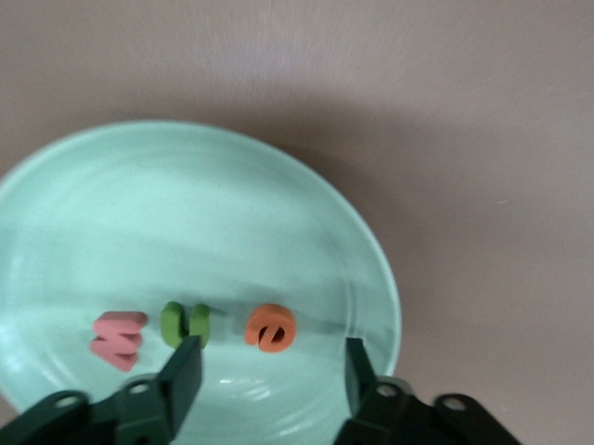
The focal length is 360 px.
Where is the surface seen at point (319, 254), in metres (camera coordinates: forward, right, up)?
(0.171, 0.010, -0.015)

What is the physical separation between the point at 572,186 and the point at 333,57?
0.13m

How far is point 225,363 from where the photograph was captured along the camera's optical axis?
195mm

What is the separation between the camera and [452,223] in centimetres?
17.3

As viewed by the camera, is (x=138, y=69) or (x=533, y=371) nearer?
(x=138, y=69)

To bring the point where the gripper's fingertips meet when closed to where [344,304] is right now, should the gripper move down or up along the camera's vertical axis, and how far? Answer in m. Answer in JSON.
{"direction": "up", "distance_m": 0.020}

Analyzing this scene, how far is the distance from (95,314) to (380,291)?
0.15 m

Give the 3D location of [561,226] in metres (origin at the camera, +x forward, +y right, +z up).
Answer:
(0.173, 0.127, -0.001)

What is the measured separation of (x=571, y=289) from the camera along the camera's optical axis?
0.603 ft

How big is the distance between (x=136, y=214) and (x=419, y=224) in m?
0.14

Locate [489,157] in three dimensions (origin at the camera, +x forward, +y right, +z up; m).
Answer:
(0.163, 0.087, 0.031)

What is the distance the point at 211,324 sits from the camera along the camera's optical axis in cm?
18.8

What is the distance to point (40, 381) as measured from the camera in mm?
185

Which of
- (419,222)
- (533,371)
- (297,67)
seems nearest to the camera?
(297,67)

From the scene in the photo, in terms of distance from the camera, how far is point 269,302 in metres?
0.18

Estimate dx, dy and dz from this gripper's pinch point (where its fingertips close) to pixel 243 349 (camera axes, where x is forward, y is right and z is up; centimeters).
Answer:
(2.8, -1.9, -0.7)

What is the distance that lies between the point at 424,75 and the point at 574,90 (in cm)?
6.5

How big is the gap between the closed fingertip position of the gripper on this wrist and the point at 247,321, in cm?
2.8

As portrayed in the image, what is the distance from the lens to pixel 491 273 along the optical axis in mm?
182

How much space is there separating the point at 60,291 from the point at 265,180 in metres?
0.12

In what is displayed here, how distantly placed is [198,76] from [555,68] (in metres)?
0.15

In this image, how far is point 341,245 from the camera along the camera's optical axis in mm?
164

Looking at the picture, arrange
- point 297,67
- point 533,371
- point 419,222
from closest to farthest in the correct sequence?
point 297,67
point 419,222
point 533,371

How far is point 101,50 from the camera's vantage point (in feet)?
0.49

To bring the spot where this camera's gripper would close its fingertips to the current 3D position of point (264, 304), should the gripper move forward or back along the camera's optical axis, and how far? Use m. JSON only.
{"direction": "forward", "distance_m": 0.019}

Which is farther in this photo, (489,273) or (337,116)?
(489,273)
